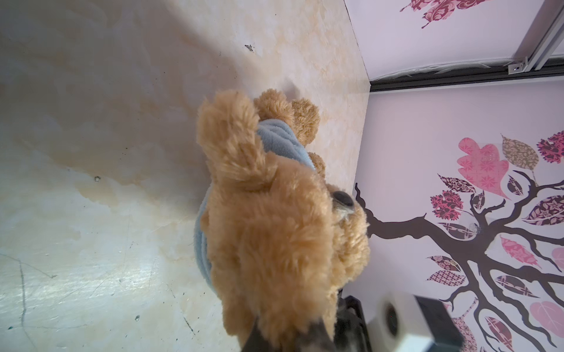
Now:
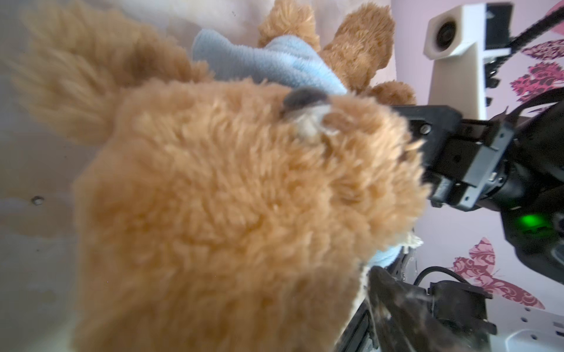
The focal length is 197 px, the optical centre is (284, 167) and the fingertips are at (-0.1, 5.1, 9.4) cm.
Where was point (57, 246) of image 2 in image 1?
[94, 208]
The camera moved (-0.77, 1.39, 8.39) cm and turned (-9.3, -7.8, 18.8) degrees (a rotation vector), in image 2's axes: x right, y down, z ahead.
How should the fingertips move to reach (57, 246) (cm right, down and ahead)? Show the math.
Same point in image 1: (94, 208)
Lens distortion: small
Without the rotation = (94, 208) rotated by (9.3, 7.8, -18.8) degrees = (160, 220)
Disparity in x = 160 - 57 = 103 px
Pixels from centre = 160 - 284 = -124 px
Depth = (focal length * move right - pixels from centre * move ahead) / disparity = (197 * (-0.77) - (-124) * 8.39) / 103 = (-151.69 - (-1040.36)) / 103 = 888.67 / 103 = 8.6 cm
Right of the camera ~ -10.0 cm
Down from the camera ~ 3.3 cm
Offset = (right, down, depth) - fingertips = (-10.0, 3.3, 8.6) - (-0.1, 5.1, 9.4) = (-9.9, -1.8, -0.8) cm
Would closing now pinch that exact spot? no
